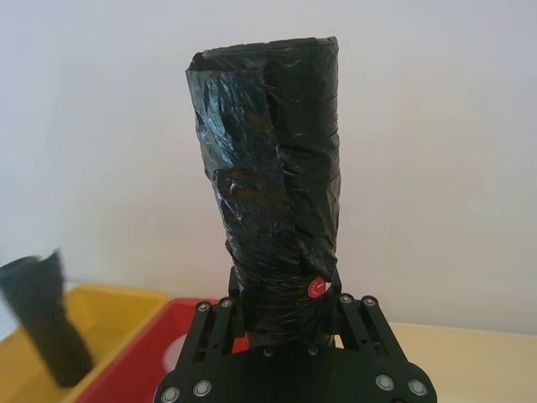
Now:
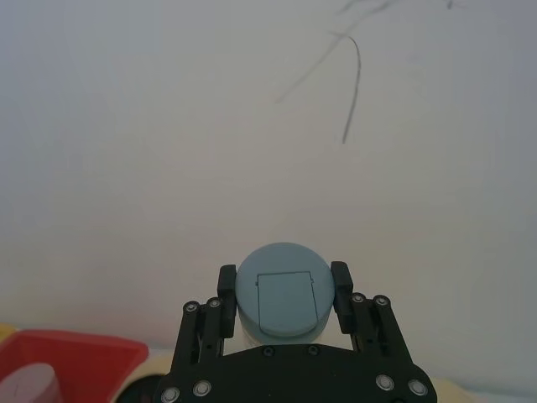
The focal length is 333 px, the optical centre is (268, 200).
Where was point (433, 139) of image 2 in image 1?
out of view
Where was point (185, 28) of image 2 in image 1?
out of view
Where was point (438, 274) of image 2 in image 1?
out of view
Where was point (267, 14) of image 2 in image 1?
out of view
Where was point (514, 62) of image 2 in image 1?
out of view
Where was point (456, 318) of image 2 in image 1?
out of view
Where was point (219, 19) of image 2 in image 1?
out of view
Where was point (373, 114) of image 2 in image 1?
out of view
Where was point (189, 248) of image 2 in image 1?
[353, 202]
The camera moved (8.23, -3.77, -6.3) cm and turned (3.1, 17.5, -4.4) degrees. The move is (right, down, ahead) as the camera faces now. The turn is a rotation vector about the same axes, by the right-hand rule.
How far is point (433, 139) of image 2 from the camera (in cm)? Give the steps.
In image 1: out of view, so can't triangulate
Estimated depth: about 35.3 cm
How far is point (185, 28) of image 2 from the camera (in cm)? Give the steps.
In image 1: out of view, so can't triangulate
Estimated depth: about 35.8 cm
